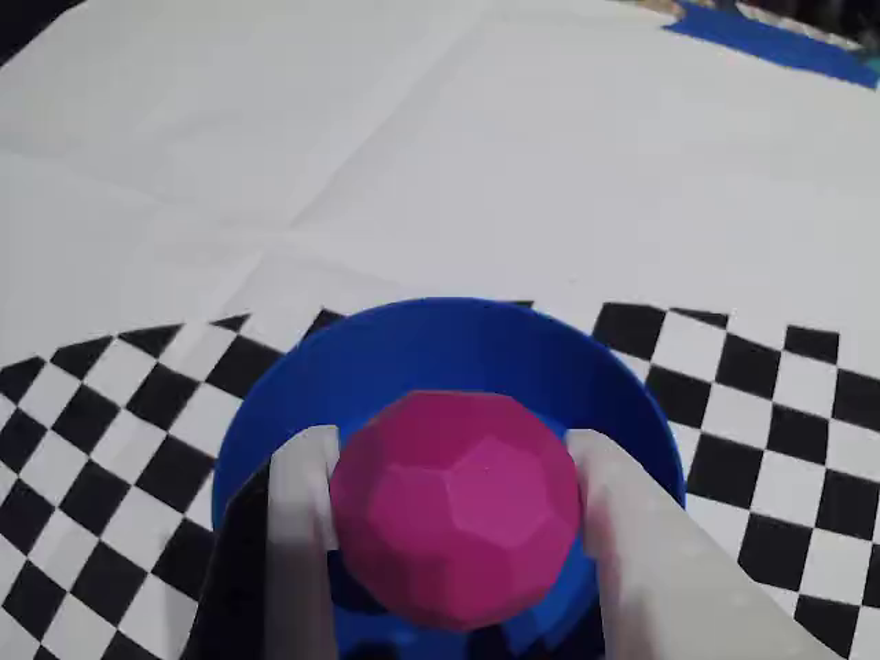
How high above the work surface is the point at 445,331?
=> It's 27 mm up.
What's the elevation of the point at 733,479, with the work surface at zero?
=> Its height is 0 mm.
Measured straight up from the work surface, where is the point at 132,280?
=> Its height is 0 mm.
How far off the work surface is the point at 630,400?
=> Its height is 33 mm.
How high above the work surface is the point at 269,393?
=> Its height is 35 mm.
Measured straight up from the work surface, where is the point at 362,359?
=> Its height is 24 mm.
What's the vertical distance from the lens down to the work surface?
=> The camera is at 176 mm.
